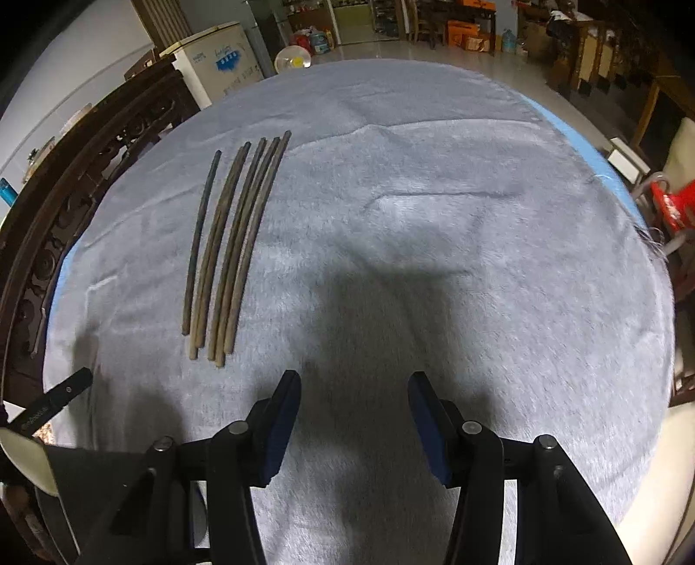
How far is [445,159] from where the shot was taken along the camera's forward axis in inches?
7.59

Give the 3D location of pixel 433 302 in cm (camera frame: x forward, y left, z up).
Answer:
(14.6, -4.6, 0.2)

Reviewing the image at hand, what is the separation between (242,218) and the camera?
203 mm

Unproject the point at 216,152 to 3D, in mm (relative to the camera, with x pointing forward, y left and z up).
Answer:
(271, 175, 199)

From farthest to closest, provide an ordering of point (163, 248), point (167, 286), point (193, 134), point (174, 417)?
point (193, 134) → point (163, 248) → point (167, 286) → point (174, 417)

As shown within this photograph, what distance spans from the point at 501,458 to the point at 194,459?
94 millimetres

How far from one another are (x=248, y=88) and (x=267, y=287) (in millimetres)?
531

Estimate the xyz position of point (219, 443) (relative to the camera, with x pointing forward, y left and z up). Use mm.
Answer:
(67, 41, -42)

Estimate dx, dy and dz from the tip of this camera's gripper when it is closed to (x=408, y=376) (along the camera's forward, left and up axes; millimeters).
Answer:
(4, -28, 0)

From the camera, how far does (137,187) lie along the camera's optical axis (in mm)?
304

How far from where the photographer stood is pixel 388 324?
0.479 ft

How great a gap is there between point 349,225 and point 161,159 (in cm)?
41.7

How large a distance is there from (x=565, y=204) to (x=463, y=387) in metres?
0.178

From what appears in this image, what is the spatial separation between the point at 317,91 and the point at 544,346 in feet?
1.382

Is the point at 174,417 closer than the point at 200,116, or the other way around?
the point at 174,417

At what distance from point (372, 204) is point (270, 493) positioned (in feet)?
0.652

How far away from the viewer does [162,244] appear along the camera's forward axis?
0.713 ft

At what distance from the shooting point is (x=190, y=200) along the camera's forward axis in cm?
23.7

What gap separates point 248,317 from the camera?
16.4cm

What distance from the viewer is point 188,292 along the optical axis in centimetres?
18.3

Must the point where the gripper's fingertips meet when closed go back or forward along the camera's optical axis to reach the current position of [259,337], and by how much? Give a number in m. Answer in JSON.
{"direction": "forward", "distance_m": 0.027}

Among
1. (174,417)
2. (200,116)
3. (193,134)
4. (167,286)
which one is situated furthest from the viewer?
(200,116)

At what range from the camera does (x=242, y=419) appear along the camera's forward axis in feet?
0.451

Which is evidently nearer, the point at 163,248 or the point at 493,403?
the point at 493,403

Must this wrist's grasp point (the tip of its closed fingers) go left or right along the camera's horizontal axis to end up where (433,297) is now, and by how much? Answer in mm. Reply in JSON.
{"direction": "right", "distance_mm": 46}

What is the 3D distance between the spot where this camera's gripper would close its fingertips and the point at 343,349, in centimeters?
2.1

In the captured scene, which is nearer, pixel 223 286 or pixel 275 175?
pixel 223 286
